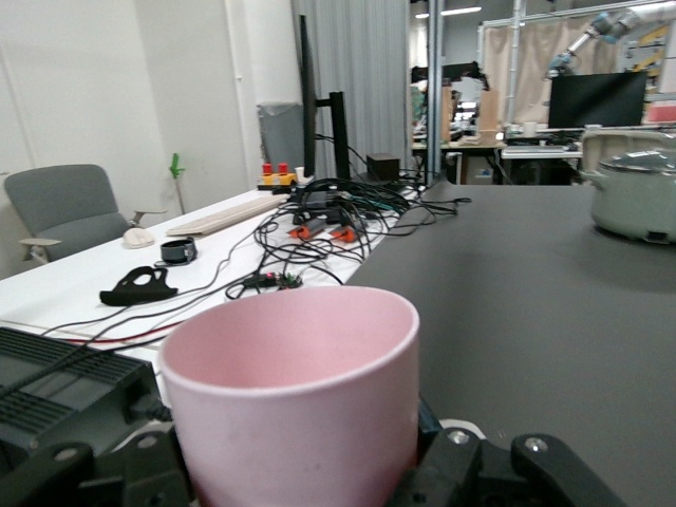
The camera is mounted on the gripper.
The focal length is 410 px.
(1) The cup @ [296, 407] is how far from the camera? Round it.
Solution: That's 9 cm.
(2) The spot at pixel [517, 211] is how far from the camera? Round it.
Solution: That's 107 cm.
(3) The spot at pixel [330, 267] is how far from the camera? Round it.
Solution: That's 78 cm.
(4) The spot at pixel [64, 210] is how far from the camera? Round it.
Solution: That's 182 cm.
